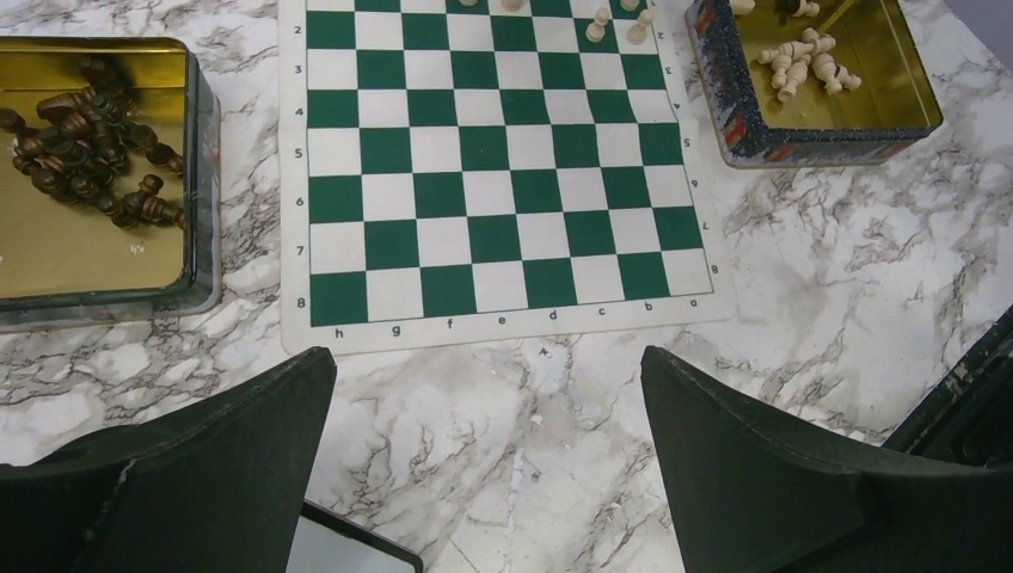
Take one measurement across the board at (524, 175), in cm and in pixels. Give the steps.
Physical span ≈ 32.6 cm
Endpoints: (281, 178), (699, 173)
Span in the image = √((699 − 281)² + (178 − 173)²) = 418 px
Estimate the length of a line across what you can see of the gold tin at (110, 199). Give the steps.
Physical span ≈ 17.8 cm
Endpoints: (110, 38), (110, 320)
Span in the image = 320 − 38 = 282 px
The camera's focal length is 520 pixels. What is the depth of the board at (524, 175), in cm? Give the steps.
Depth = focal length × physical span / span in the image = 520 × 32.6 / 418 = 40.6 cm
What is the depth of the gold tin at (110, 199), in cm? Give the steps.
Depth = focal length × physical span / span in the image = 520 × 17.8 / 282 = 32.8 cm
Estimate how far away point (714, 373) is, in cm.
38.4
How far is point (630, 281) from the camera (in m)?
0.391
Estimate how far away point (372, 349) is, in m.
0.346
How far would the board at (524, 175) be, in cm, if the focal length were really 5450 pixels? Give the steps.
Depth = focal length × physical span / span in the image = 5450 × 32.6 / 418 = 425.0 cm
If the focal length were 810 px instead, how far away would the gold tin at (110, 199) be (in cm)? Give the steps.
Depth = focal length × physical span / span in the image = 810 × 17.8 / 282 = 51.1 cm
